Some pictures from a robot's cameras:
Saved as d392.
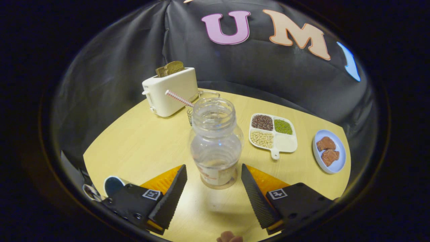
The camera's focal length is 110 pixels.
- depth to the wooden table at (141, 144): 306 millimetres
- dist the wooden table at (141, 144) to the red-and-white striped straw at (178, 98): 232 millimetres
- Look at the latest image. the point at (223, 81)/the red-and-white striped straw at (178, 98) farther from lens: the point at (223, 81)
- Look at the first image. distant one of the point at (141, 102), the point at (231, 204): the point at (141, 102)
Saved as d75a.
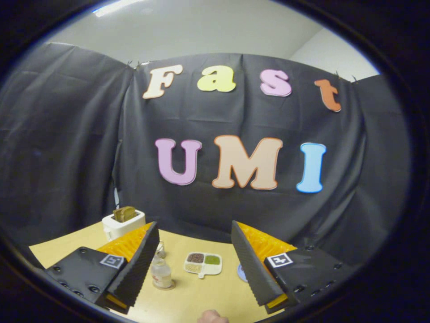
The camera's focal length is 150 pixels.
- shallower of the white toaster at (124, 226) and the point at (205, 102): the white toaster at (124, 226)
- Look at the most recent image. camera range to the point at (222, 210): 771 millimetres
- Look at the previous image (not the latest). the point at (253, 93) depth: 584 millimetres
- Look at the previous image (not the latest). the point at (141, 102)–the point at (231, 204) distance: 682 millimetres
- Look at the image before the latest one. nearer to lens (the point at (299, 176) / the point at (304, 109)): the point at (299, 176)
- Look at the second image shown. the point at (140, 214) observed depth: 606 millimetres
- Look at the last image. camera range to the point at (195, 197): 815 millimetres
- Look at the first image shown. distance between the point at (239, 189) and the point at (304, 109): 559 millimetres
